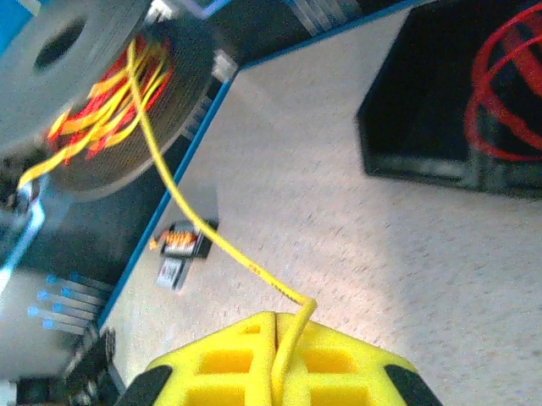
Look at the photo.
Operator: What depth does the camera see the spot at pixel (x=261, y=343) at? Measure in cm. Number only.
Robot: 7.2
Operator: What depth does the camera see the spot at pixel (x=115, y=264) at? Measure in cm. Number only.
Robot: 79.2
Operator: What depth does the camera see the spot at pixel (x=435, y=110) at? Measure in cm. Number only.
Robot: 36.3
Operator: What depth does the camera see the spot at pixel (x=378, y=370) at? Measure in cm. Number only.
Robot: 6.0
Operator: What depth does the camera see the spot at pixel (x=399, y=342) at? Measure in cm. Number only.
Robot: 28.2
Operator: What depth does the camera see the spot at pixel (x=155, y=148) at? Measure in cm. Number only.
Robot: 24.5
